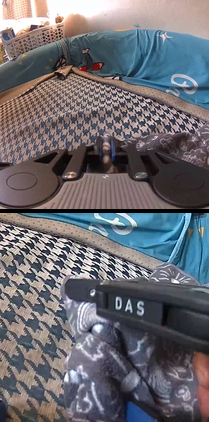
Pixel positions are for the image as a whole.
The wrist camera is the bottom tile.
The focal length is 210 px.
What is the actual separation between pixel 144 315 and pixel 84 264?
8.92 inches

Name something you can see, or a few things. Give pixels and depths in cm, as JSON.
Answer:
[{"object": "hanging garment", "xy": [118, 371], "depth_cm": 12.8}]

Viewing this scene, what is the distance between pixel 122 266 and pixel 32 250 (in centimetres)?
14.7

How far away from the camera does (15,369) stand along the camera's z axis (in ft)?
0.535

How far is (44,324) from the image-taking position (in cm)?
20.6

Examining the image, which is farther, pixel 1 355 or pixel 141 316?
pixel 1 355

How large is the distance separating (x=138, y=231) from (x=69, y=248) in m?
0.144

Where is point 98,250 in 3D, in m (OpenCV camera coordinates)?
(-0.006, -0.116, 0.360)

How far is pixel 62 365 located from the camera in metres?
0.187

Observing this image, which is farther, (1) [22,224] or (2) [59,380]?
(1) [22,224]

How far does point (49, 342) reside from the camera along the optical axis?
0.196 m

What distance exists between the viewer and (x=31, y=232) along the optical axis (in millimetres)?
316

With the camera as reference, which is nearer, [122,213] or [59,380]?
[59,380]

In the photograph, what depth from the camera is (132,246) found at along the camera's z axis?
386 mm

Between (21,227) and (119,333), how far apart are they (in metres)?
0.285

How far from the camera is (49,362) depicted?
0.600ft

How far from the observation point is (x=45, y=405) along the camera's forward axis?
155 mm

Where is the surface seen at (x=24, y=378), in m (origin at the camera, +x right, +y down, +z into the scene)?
(-0.065, 0.050, 0.162)
